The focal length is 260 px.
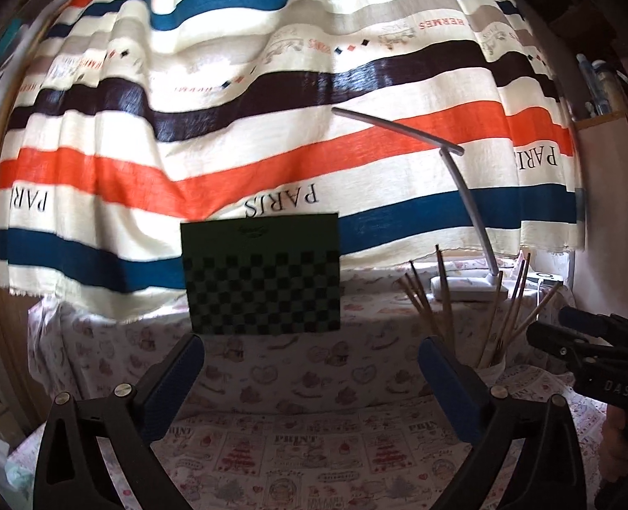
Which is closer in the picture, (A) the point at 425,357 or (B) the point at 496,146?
(A) the point at 425,357

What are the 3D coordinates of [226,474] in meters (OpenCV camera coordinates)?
(-0.095, 0.239, 0.189)

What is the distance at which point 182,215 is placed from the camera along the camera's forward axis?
0.311 metres

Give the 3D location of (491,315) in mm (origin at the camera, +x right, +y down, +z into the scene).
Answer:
(252, 84, 291)

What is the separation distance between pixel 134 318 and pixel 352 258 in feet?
1.156

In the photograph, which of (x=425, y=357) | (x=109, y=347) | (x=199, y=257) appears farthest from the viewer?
(x=109, y=347)

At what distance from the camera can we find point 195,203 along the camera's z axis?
1.045 ft

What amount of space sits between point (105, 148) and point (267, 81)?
239mm

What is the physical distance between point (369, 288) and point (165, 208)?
33.3 cm

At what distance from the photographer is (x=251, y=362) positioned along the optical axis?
29.3 centimetres

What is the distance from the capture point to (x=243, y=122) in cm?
29.2

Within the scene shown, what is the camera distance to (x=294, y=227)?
10.10 inches

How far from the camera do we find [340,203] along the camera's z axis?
41.4 cm

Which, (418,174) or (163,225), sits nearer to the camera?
(163,225)

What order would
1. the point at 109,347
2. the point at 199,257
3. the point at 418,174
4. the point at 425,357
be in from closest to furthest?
1. the point at 425,357
2. the point at 199,257
3. the point at 109,347
4. the point at 418,174

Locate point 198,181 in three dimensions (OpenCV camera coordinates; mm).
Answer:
(-156, -101, 312)

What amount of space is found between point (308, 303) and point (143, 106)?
1.168ft

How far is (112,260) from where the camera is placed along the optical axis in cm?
28.5

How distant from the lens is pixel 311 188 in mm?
414

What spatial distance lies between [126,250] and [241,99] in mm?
259

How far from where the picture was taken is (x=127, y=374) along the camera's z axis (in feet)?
0.928

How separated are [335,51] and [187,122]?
0.296 m
